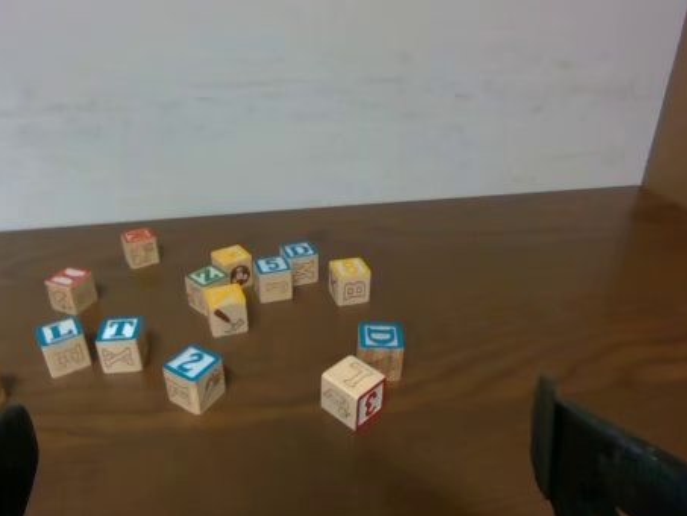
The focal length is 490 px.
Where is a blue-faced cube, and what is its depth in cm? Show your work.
Position in the image: (61, 336)
Endpoints: (56, 323), (72, 370)
Size in the image = sqrt((72 - 56)^2 + (370 - 323)^2) = 50 px
Actual size: about 3.8 cm
Distance from the camera = focal length * actual size / size in the image = 490 * 3.8 / 50 = 37.2 cm
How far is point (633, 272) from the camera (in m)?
0.476
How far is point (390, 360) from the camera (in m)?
0.343
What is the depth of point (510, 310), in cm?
42.7
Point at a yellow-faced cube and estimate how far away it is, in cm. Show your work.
Position in the image: (351, 275)
Endpoints: (350, 258), (350, 304)
Size in the image = 304 - 258 = 46 px
Actual size: about 4.1 cm
Distance from the camera = focal length * actual size / size in the image = 490 * 4.1 / 46 = 43.7 cm
